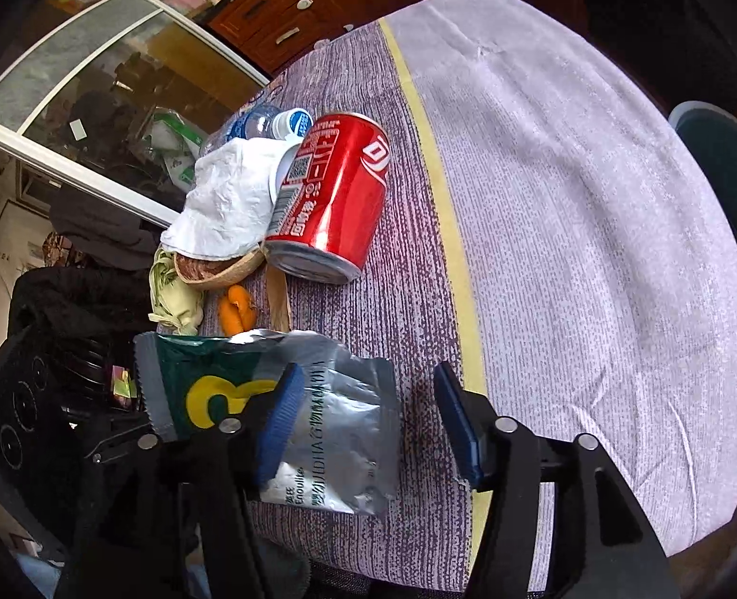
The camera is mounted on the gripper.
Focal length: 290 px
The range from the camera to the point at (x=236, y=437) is 7.0 cm.
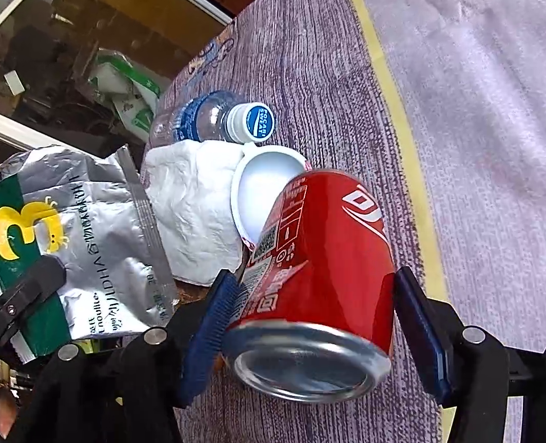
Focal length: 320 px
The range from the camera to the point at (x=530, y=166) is 11.0 cm.
